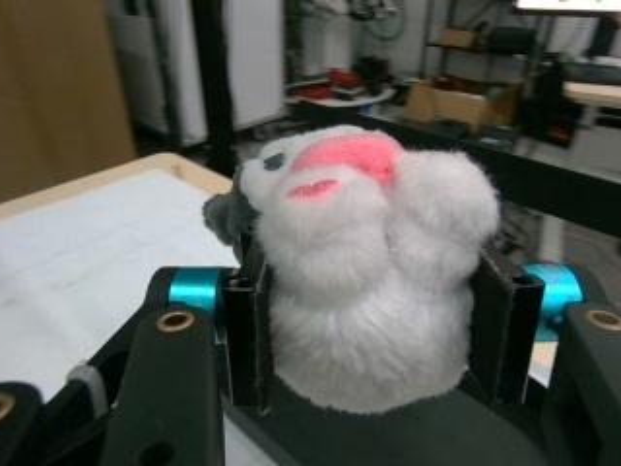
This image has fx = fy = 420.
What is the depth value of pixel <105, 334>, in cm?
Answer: 37.2 centimetres
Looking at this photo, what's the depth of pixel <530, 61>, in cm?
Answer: 248.6 centimetres
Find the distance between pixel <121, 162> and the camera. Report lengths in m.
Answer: 2.004 metres
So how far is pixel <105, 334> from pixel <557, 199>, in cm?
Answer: 36.0 centimetres
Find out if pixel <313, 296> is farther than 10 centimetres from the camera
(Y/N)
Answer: N
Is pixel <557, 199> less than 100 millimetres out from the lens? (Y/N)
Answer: N
